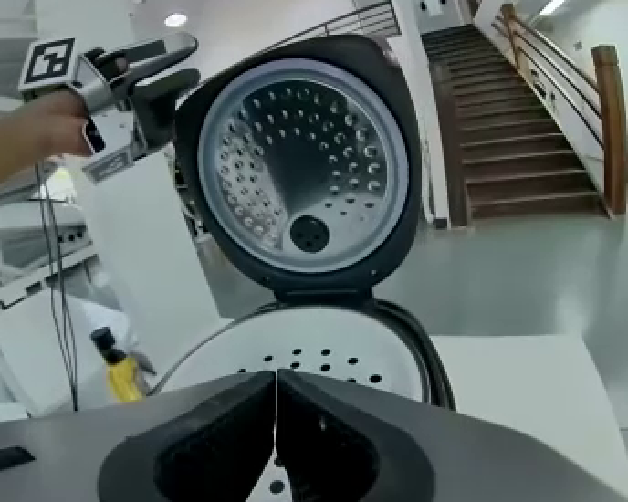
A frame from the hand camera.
What's the depth to the surface at column 413, row 33? Roughly 171.6 centimeters
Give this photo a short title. Open Cooker Before a Gripper
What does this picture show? A gripper's view of a round appliance, like a rice cooker, with its lid open on a white surface, with another gripper device held at the upper left and a staircase in the background.
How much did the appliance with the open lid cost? Can't tell from the photo.
The surface at column 236, row 349 is how far from the camera? Roughly 30.3 centimeters
How far into the scene is the surface at column 488, row 382, counting from the camera? Roughly 37.5 centimeters
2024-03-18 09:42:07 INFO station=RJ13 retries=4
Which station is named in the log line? The station is RJ13.
How far is the yellow bottle located at column 115, row 369 from where the picture was taken? Roughly 33.9 centimeters
